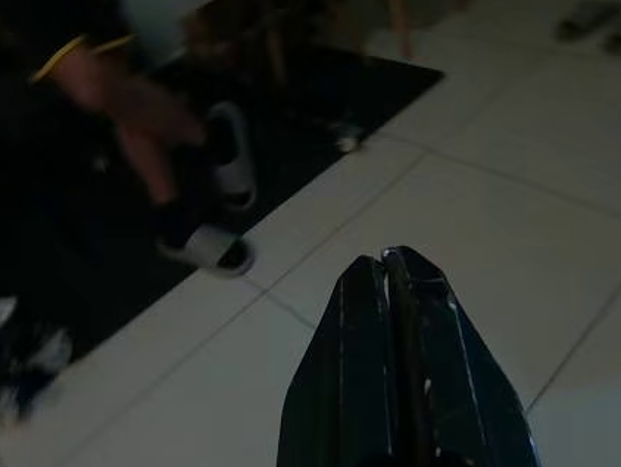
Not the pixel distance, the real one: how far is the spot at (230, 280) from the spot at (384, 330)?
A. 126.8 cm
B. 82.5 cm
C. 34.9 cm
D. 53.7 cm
A.
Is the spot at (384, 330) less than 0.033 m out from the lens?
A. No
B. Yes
A.
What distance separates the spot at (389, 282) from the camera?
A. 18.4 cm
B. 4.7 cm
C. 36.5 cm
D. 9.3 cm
D.
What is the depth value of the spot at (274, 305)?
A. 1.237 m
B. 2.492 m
A.
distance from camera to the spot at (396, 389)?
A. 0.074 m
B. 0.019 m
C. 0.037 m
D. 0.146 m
A.
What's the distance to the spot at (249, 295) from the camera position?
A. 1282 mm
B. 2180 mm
A.
